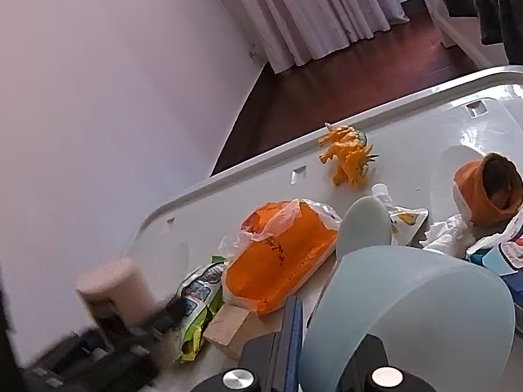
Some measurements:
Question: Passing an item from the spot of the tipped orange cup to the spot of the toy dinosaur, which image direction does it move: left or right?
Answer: left

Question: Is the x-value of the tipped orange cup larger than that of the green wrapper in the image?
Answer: yes

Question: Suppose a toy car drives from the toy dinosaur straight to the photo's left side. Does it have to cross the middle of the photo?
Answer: yes

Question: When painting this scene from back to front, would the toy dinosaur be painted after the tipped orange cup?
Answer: no

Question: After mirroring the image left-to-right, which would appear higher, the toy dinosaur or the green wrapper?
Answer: the toy dinosaur

